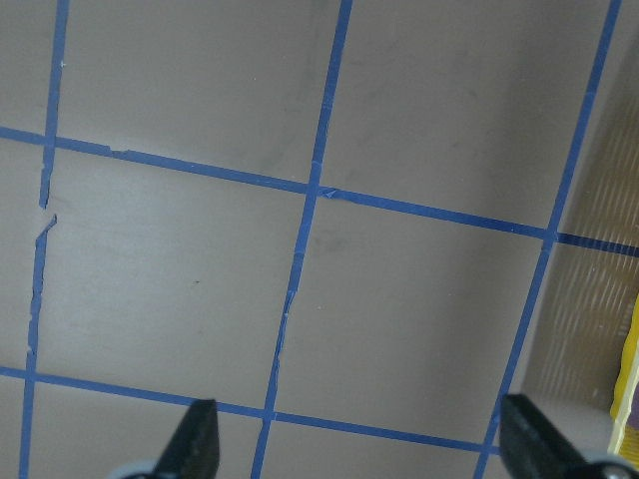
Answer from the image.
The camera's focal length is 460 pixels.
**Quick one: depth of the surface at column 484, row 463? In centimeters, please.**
Approximately 50.3 centimeters

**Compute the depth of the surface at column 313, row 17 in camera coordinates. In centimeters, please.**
Approximately 41.0 centimeters

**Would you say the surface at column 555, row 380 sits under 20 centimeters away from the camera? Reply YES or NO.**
NO

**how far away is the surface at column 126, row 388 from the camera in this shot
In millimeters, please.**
Approximately 477 millimeters

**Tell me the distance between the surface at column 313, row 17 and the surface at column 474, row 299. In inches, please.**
Approximately 12.1 inches

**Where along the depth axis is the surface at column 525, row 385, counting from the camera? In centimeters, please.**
Approximately 48.6 centimeters

